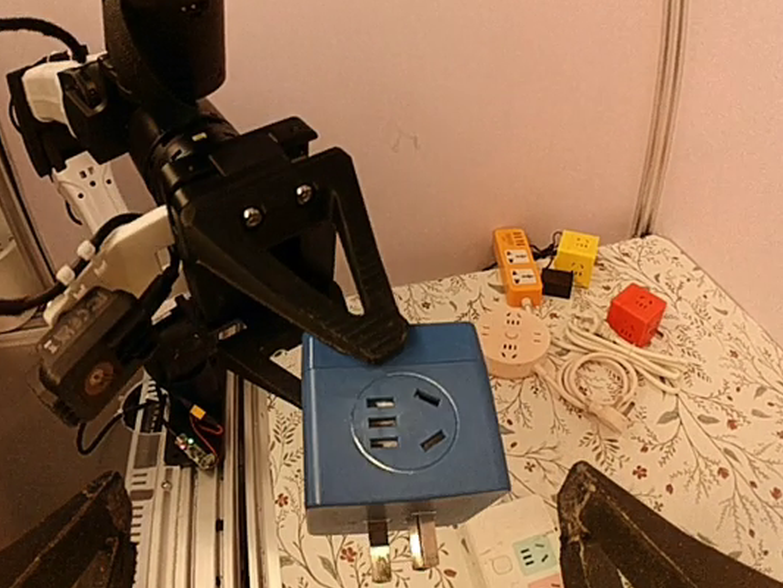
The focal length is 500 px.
Operator: Compared with the jaws, is the plug on the left or the right?
Robot: Right.
